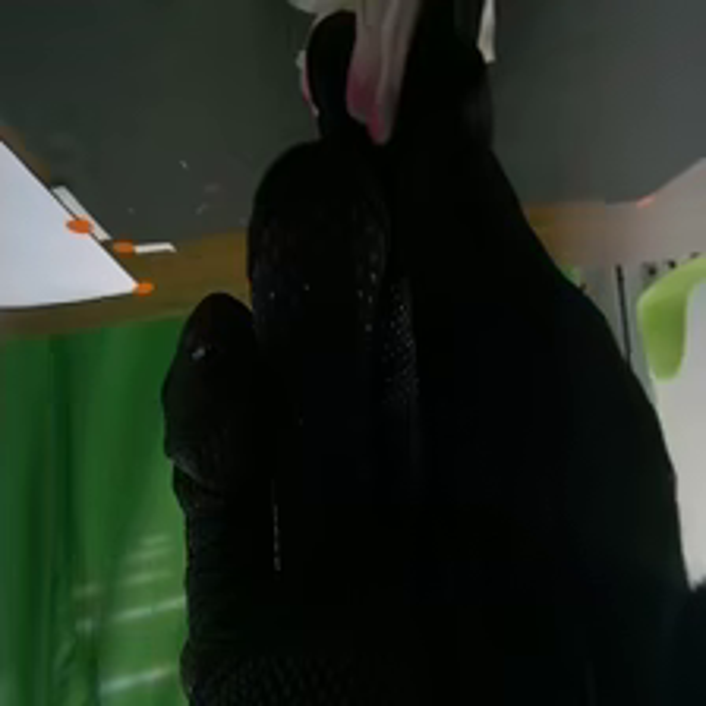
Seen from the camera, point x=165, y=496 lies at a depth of 1.19 meters.
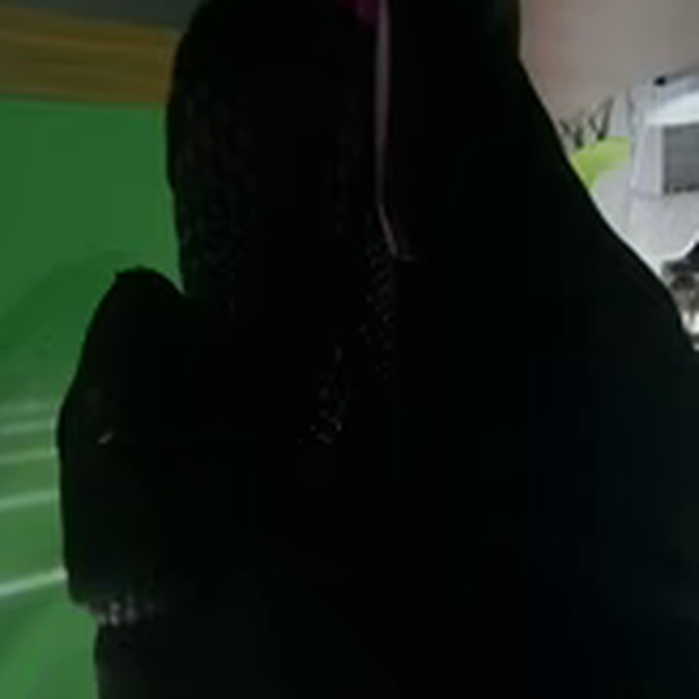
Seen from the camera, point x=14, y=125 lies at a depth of 0.40 meters.
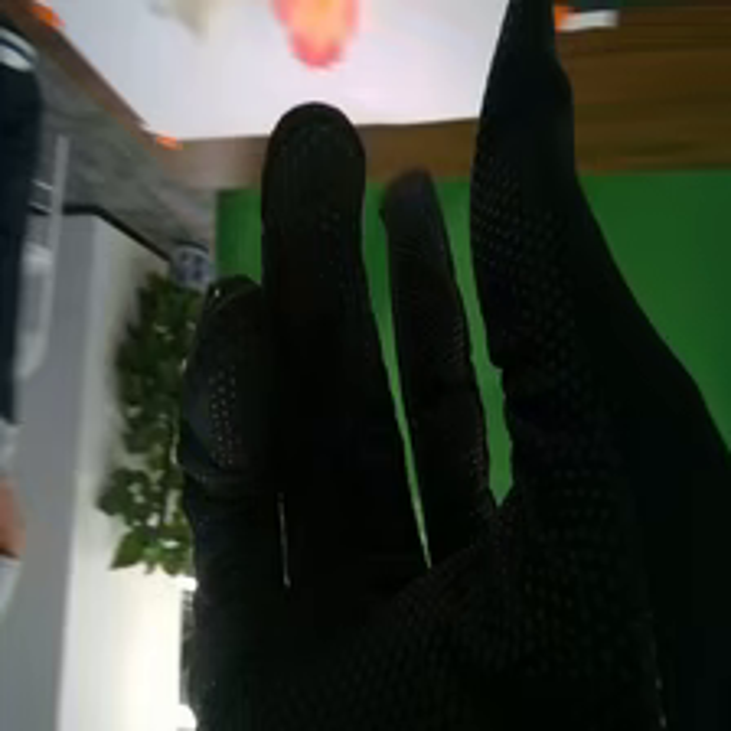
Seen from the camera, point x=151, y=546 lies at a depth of 2.78 meters.
